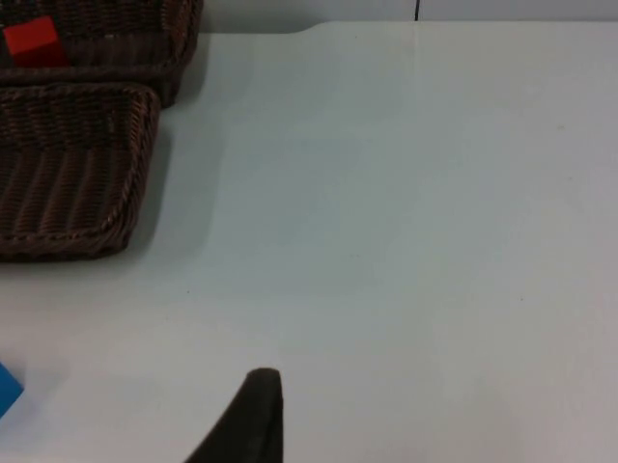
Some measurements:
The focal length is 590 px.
<question>More than 38in between the camera and pixel x=604, y=381?</question>
<answer>no</answer>
<question>Which lies at the greater depth: pixel x=185, y=223 or pixel x=378, y=340?</question>
<answer>pixel x=185, y=223</answer>
<question>Tell me how much more distant pixel x=69, y=267 is than pixel x=296, y=403. (Unit: inches)</question>
<answer>3.4in</answer>
<question>Find the depth of pixel x=564, y=204. (Unit: inches)</question>
<answer>20.3in</answer>
<question>Tell me how far it is between pixel x=378, y=340 and pixel x=185, y=223. (Unit: inches)</question>
<answer>7.9in</answer>
<question>What is the depth value of pixel x=364, y=142? (Unit: inches)</question>
<answer>22.8in</answer>
